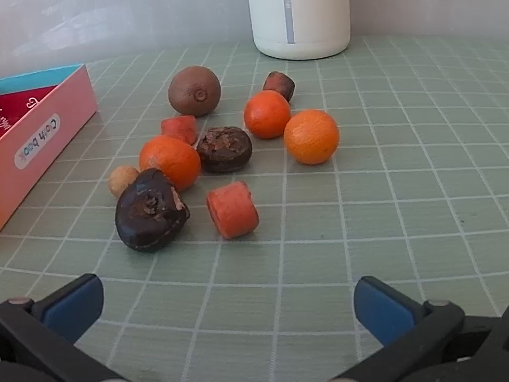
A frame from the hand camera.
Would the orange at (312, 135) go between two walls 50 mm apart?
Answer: yes
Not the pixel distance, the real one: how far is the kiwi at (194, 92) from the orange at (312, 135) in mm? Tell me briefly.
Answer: 125 mm or so.
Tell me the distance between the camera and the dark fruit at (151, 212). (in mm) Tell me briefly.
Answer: 221 mm from the camera.
